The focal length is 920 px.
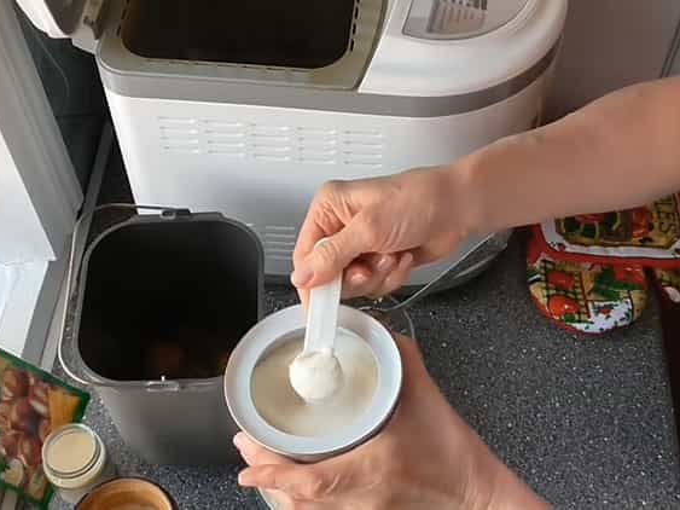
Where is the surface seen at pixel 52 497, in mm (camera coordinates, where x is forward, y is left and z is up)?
(751, 237, -199)

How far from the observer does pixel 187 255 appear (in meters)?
0.76

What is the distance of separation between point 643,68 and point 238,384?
1.91ft

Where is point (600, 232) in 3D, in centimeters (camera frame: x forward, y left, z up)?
(86, -24, 2)

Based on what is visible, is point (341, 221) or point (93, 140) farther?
point (93, 140)

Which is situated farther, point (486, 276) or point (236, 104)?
point (486, 276)

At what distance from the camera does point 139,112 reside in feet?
2.23

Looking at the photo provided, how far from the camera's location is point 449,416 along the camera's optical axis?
61 centimetres

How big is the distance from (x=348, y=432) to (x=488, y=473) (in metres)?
0.13

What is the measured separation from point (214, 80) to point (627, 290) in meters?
0.42

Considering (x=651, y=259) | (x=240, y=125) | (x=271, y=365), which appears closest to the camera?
(x=271, y=365)

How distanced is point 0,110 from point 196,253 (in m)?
0.19

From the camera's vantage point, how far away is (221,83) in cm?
66

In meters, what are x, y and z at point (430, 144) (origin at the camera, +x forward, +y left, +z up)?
(0.68, -0.07, 0.08)

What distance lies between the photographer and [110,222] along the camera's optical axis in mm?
899

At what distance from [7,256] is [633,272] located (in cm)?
58

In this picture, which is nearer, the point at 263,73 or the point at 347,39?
the point at 263,73

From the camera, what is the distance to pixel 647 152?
65cm

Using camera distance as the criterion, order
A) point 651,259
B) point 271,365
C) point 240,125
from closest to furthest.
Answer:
1. point 271,365
2. point 240,125
3. point 651,259

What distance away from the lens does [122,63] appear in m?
0.66

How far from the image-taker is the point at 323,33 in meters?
0.80

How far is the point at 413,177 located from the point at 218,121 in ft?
0.52

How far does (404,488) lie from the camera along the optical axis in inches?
23.2
